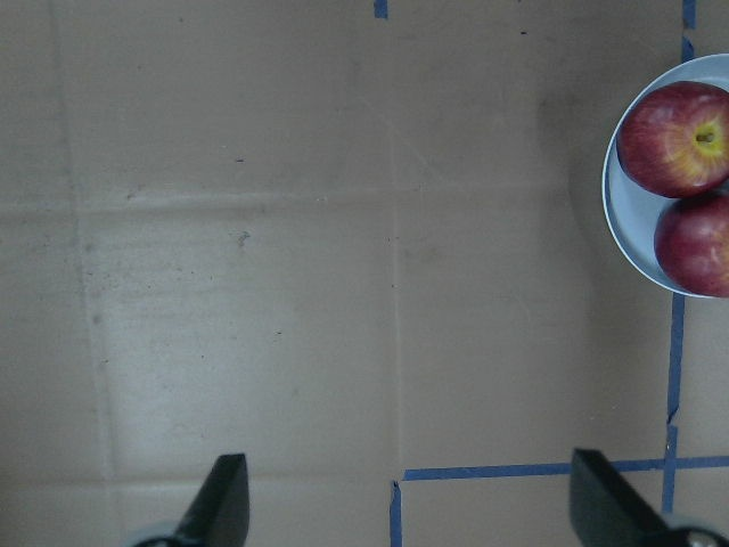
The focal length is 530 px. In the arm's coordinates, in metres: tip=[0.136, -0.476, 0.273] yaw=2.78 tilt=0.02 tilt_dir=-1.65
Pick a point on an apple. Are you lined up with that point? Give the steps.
Apple: pixel (674, 131)
Spot straight below the gripper: (384, 319)
Offset right in the image ≈ 0.191 m
Offset up in the image ≈ 0.134 m
Image right, in the arm's axes = (cos(yaw), sin(yaw)) = (cos(2.78), sin(2.78)) = (-0.935, 0.354)
Image up, in the arm's axes = (-sin(yaw), cos(yaw)) = (-0.354, -0.935)
Move = offset right × image right + offset up × image up = 0.191 × (-0.935, 0.354) + 0.134 × (-0.354, -0.935) = (-0.226, -0.058) m
Target = tip + move = (0.136, -0.476) + (-0.226, -0.058) = (-0.090, -0.534) m
Length of the move = √((-0.226)² + (-0.058)²) = 0.233 m
Lined up (within 0.02 m)? 0.233 ≥ 0.02, so no
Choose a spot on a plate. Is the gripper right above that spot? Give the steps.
Plate: pixel (633, 210)
Spot straight below the gripper: (384, 319)
Offset right in the image ≈ 0.196 m
Offset up in the image ≈ 0.085 m
Image right, in the arm's axes = (cos(yaw), sin(yaw)) = (cos(2.78), sin(2.78)) = (-0.935, 0.354)
Image up, in the arm's axes = (-sin(yaw), cos(yaw)) = (-0.354, -0.935)
Move = offset right × image right + offset up × image up = 0.196 × (-0.935, 0.354) + 0.085 × (-0.354, -0.935) = (-0.213, -0.010) m
Target = tip + move = (0.136, -0.476) + (-0.213, -0.010) = (-0.077, -0.486) m
Length of the move = √((-0.213)² + (-0.010)²) = 0.213 m
Lined up (within 0.02 m)? 0.213 ≥ 0.02, so no
